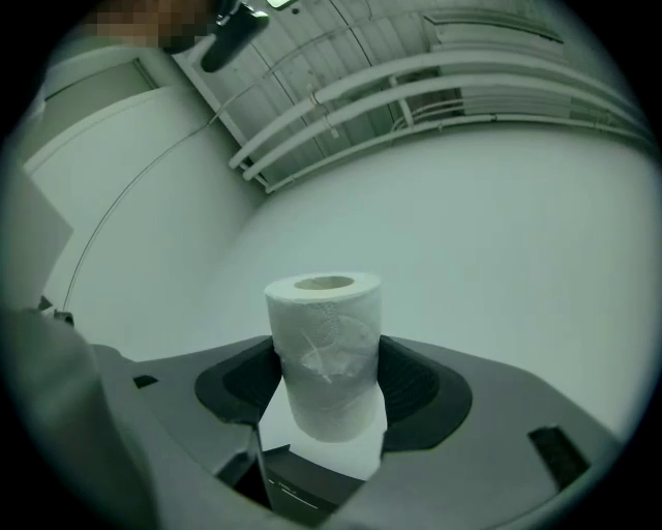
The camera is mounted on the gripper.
1. How far are the spot at pixel (442,273) and the spot at pixel (282,181) from each other (mm)? Just the number.
1362
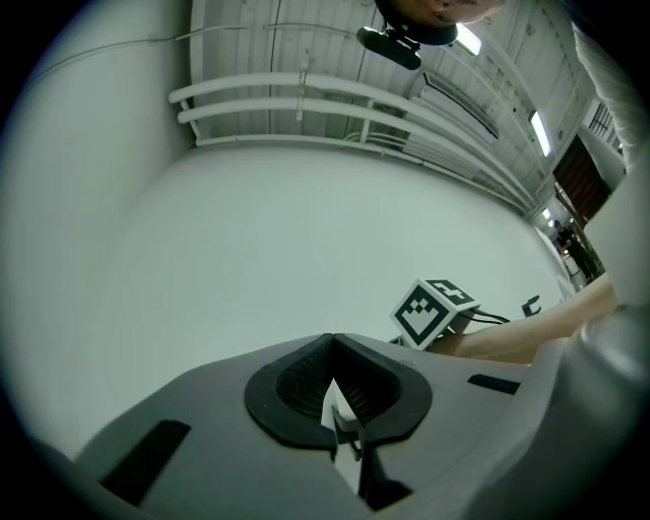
2. How far are the spot at pixel (340,272) and the spot at pixel (340,154) from each other (mm)? Just the number.
993
